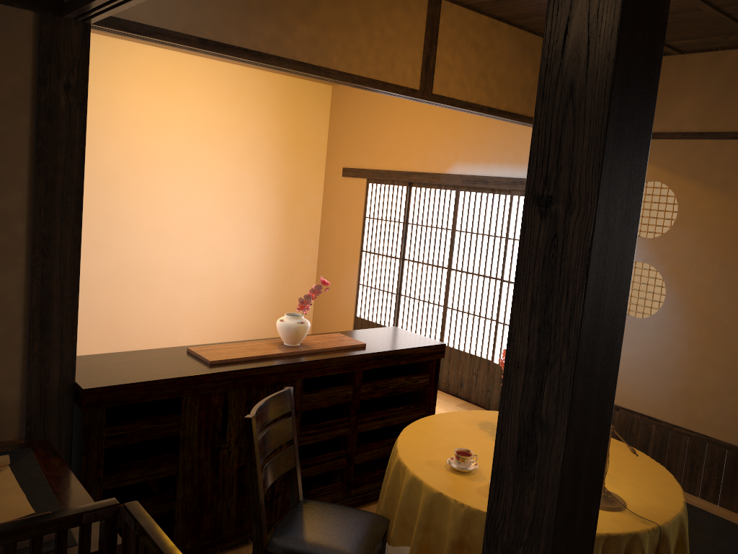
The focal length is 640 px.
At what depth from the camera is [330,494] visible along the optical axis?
3.62 m

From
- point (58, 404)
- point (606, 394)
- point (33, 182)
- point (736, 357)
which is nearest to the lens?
point (606, 394)

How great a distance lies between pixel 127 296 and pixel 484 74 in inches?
165

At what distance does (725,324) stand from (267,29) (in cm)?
348

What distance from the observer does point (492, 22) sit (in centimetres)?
405

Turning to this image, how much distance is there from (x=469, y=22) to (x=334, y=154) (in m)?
3.79

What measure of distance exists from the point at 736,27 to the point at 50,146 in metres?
3.73

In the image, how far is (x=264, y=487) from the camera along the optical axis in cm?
266

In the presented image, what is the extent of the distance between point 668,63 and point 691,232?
1.22 meters

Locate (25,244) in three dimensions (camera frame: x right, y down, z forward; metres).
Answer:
(-1.35, -0.05, 2.52)

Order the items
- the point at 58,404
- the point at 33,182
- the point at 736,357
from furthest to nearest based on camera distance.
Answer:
the point at 736,357, the point at 58,404, the point at 33,182

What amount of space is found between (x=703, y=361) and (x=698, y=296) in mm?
450

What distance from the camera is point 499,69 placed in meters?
4.15

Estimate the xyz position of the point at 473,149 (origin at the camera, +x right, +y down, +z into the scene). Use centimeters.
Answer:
(97, -101, 595)

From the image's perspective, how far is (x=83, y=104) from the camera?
2.57 metres

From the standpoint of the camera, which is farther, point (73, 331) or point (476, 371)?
point (476, 371)

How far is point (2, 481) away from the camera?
2.20 metres

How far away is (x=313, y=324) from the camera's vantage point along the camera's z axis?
790cm

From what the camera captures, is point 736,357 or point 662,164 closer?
point 736,357

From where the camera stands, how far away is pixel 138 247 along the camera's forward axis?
251 inches

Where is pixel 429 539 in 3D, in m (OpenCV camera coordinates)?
(0.25, 1.16, 2.64)

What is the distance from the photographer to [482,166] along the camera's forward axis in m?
5.86

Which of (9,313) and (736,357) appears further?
(736,357)
